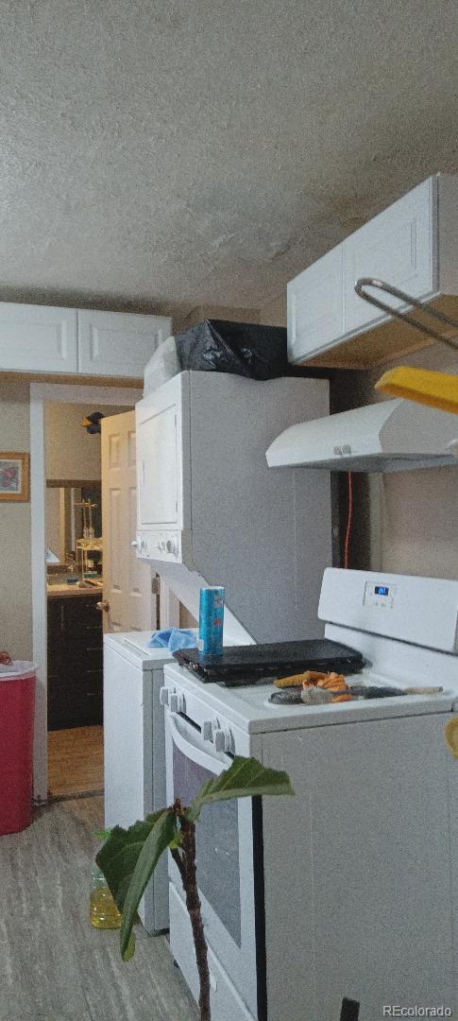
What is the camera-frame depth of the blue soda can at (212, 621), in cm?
233.8
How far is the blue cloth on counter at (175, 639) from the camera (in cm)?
288.3
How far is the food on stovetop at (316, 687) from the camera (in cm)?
202.1
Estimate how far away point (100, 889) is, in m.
2.656
